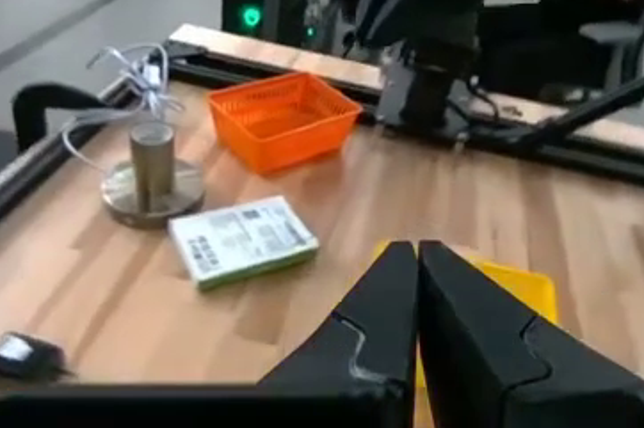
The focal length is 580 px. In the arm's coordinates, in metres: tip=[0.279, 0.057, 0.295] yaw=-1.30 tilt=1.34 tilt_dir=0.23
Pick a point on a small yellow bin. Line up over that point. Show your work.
Small yellow bin: pixel (531, 285)
Where the gripper would land: below the picture
Offset right in the picture: about 0.176 m
Offset up in the picture: about 0.295 m
Picture right, in the arm's axes = (cos(yaw), sin(yaw)) = (cos(-1.30), sin(-1.30)) = (0.267, -0.964)
Picture up, in the arm's axes = (-sin(yaw), cos(yaw)) = (0.964, 0.267)
Move = offset right * picture right + offset up * picture up = 0.176 * (0.267, -0.964) + 0.295 * (0.964, 0.267) = (0.331, -0.091) m
Target = tip + move = (0.279, 0.057) + (0.331, -0.091) = (0.610, -0.034) m
Length of the move = sqrt(0.331^2 + (-0.091)^2) = 0.343 m
Lined up before moving (within 0.02 m)? 0.343 >= 0.02, so no
